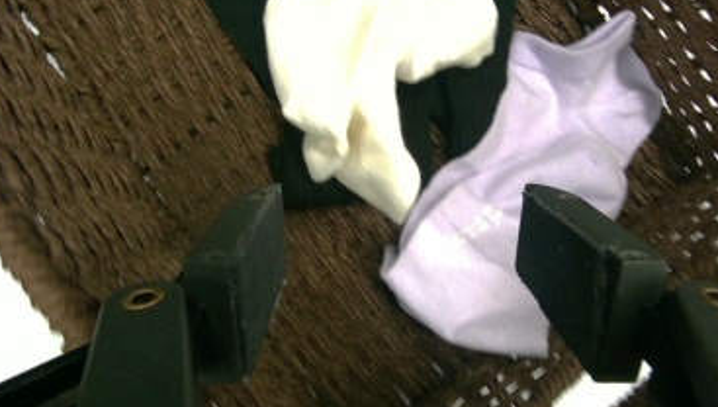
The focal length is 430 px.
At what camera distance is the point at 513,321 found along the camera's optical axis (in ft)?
0.65

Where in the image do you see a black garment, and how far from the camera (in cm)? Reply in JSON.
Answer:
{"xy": [464, 106], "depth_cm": 20.7}

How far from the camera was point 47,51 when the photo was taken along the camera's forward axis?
0.691 ft

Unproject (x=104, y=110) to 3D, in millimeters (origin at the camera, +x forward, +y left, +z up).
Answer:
(217, 129, 47)

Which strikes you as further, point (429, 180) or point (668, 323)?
point (429, 180)

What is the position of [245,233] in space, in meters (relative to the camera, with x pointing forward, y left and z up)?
(0.077, 0.020, -0.005)

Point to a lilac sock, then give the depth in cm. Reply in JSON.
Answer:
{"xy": [490, 247], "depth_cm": 20.5}

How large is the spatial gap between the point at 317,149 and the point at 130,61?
12.1cm

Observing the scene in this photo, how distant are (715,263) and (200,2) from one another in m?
0.26

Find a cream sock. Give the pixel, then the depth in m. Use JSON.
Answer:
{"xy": [366, 47], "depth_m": 0.161}

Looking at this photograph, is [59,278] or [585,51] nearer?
[59,278]

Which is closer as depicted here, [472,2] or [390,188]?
[390,188]

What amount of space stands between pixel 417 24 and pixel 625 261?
0.486 feet

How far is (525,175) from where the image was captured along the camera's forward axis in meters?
0.21

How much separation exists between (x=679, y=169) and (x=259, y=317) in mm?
256

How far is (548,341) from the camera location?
18.6 cm

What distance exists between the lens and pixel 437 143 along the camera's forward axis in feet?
0.73

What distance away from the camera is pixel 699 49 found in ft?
0.63

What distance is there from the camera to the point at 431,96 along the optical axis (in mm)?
209

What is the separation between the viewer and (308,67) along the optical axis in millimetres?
169
